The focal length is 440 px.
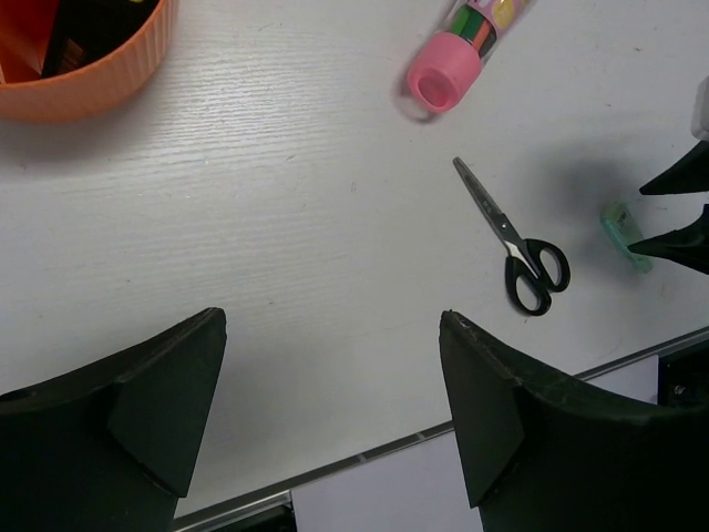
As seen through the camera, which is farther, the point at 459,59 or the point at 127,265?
the point at 459,59

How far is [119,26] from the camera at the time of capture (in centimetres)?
17.8

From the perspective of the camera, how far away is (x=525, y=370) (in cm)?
9.0

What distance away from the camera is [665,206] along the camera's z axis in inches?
17.20

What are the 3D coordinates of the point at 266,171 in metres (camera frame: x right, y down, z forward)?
(-0.053, -0.065, 0.287)

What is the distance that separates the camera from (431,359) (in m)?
0.352

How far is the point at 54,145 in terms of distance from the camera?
0.792 feet

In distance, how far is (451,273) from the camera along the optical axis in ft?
1.147

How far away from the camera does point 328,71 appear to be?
0.294 metres

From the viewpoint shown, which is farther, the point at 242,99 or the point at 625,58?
the point at 625,58

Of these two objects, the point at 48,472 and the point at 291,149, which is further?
the point at 291,149

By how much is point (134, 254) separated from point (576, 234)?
1.200ft

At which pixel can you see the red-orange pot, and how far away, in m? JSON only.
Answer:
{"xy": [88, 77], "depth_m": 0.170}

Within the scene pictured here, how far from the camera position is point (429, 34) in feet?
1.046

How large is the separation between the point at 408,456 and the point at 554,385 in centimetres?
29.7

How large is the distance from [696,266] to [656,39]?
0.222 m

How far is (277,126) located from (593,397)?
256mm

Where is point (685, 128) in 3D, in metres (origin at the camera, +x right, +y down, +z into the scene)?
(0.343, -0.144, 0.435)
